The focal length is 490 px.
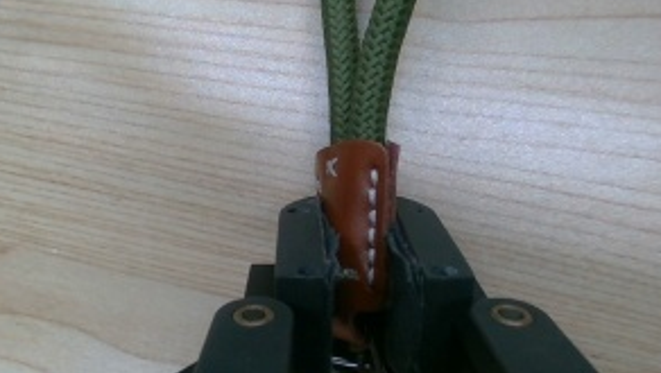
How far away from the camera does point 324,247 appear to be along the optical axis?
0.08 meters

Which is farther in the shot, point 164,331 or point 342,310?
point 164,331

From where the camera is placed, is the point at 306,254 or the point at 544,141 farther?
the point at 544,141

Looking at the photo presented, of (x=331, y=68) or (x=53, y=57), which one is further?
(x=53, y=57)

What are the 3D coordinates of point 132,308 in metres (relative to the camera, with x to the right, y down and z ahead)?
(-0.049, 0.030, 0.119)

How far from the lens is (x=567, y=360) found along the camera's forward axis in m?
0.06

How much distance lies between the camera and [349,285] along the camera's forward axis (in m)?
0.09

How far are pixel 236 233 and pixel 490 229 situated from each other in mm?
59

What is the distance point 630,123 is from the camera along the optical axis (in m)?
0.11

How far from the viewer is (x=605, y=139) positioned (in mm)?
110

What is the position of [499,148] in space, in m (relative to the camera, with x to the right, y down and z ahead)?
(0.038, -0.009, 0.113)

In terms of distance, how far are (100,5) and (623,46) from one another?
0.405 feet

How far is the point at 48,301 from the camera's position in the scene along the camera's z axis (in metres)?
0.12

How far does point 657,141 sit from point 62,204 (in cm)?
14.1

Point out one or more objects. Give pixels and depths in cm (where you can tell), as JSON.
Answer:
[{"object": "doubled olive-green braided cord", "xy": [370, 37]}, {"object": "pale wooden table", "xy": [625, 111], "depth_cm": 11.0}]

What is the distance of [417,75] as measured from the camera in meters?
0.12

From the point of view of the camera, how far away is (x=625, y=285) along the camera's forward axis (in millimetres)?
109
